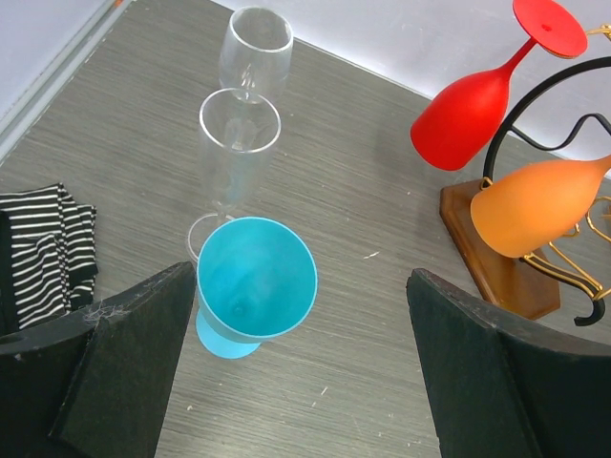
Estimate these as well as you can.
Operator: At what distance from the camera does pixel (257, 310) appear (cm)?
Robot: 33.9
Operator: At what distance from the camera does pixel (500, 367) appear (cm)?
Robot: 7.9
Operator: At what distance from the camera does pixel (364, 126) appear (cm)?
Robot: 56.9
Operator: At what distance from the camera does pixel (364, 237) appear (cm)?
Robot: 48.6
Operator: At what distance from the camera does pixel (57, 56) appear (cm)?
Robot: 51.2
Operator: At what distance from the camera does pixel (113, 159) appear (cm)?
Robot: 43.1
